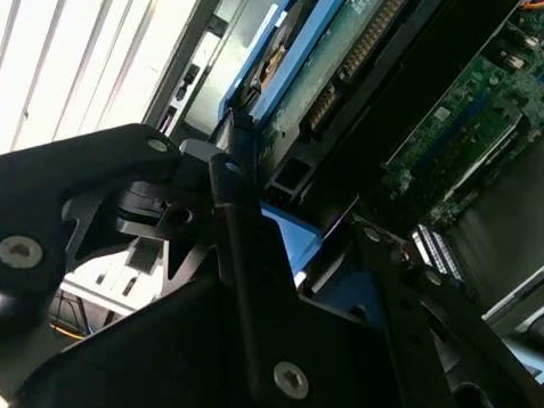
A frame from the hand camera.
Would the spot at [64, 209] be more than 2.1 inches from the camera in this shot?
Yes
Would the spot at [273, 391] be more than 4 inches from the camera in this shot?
No
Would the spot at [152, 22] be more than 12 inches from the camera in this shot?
Yes
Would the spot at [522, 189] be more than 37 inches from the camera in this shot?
No
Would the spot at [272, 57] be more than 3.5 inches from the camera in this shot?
Yes
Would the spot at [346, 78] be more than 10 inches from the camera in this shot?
No
